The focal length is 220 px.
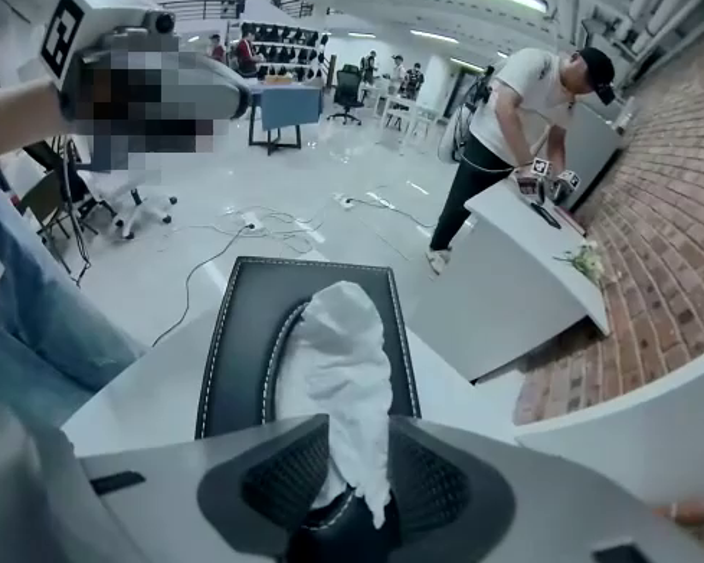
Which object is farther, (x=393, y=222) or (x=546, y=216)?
(x=393, y=222)

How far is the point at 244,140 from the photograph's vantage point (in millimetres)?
2414

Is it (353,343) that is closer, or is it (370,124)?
(353,343)

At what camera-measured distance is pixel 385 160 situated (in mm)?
2562

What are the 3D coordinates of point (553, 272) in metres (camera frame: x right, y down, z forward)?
(0.573, -0.042, 0.486)

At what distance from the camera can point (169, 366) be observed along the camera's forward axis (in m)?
0.163

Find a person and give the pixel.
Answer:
(514,98)

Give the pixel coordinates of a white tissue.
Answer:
(341,344)

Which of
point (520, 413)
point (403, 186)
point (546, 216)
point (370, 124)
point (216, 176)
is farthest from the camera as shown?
point (370, 124)

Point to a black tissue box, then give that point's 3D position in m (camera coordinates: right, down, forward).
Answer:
(231, 350), at (-0.070, 0.038, 0.112)

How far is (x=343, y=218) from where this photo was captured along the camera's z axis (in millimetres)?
1648

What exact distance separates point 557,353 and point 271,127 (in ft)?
9.082

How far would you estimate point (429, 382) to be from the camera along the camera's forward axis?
0.208m

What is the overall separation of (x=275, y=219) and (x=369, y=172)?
127.1cm

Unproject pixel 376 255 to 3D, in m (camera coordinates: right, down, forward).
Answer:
(0.163, -0.175, 1.451)

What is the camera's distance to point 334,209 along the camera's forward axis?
1.701 metres

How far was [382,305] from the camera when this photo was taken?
151mm

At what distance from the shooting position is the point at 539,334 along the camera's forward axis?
0.580m

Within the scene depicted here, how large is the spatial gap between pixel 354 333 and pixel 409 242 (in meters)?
1.583

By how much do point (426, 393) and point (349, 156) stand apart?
2.772 meters
